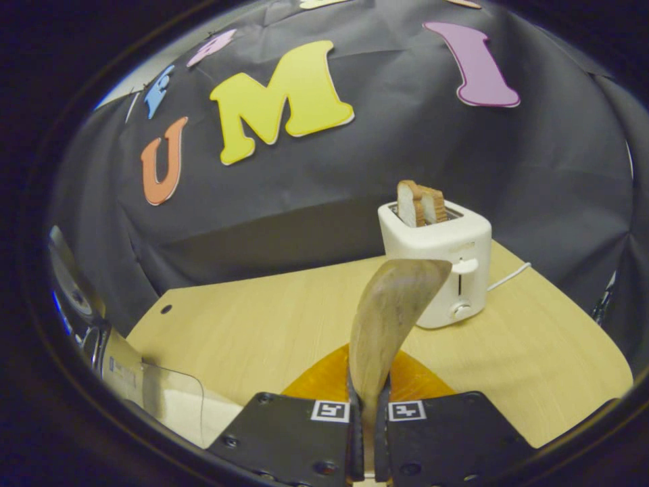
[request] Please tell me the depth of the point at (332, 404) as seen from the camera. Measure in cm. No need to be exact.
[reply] Approx. 6 cm
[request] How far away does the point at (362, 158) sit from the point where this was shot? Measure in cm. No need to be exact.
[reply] Approx. 41 cm
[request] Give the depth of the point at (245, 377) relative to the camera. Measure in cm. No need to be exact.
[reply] Approx. 27 cm
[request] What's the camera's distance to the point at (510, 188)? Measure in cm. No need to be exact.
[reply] Approx. 35 cm
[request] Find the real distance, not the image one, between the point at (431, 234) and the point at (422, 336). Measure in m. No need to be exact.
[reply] Approx. 0.16 m
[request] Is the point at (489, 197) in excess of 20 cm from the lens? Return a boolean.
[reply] True
